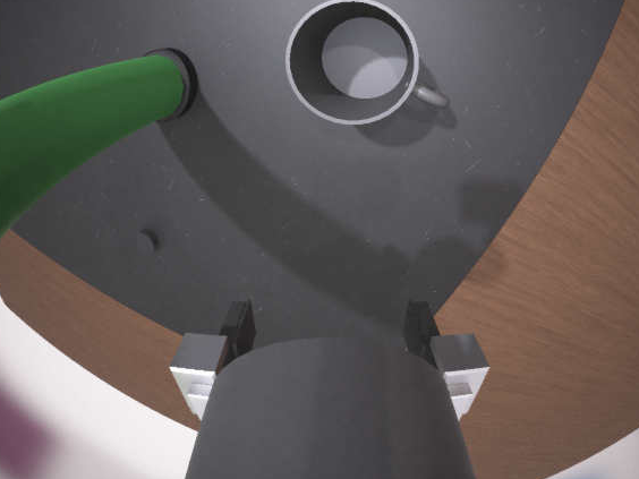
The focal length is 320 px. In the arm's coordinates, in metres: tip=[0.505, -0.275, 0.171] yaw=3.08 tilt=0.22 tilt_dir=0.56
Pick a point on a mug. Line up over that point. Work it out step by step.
Mug: at (355, 62)
Where the gripper would land: (369, 153)
Error right in the picture ≈ -0.017 m
Error up in the picture ≈ 0.095 m
Picture right, in the arm's axes = (cos(yaw), sin(yaw)) = (cos(3.08), sin(3.08)) = (-0.998, 0.062)
Picture up, in the arm's axes = (-sin(yaw), cos(yaw)) = (-0.062, -0.998)
Move = error right × picture right + error up × picture up = -0.017 × (-0.998, 0.062) + 0.095 × (-0.062, -0.998) = (0.011, -0.096) m
Target = tip + move = (0.505, -0.275) + (0.011, -0.096) = (0.516, -0.371) m
Distance to move = √(0.011² + (-0.096)²) = 0.097 m
Lined up to begin with (within 0.02 m)? 0.097 ≥ 0.02, so no
